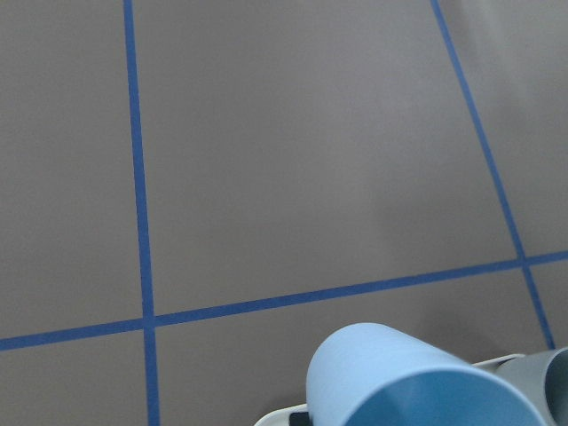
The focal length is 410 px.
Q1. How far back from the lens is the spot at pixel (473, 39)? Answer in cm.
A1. about 62.2 cm

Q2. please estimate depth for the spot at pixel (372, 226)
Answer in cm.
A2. about 47.7 cm

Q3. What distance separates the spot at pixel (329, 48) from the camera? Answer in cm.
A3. about 55.9 cm

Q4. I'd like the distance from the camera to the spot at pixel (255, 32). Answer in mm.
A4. about 542 mm

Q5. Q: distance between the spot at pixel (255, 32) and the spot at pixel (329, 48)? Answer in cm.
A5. about 10.2 cm

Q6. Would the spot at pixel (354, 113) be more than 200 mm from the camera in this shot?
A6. yes

